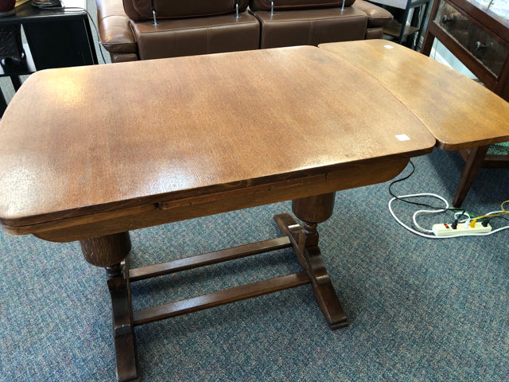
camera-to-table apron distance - 1.46 m
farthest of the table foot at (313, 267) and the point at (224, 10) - The point at (224, 10)
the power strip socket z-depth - 2.21 m
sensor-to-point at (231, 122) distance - 1.52 m
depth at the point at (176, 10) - 2.55 m
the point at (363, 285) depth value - 2.04 m
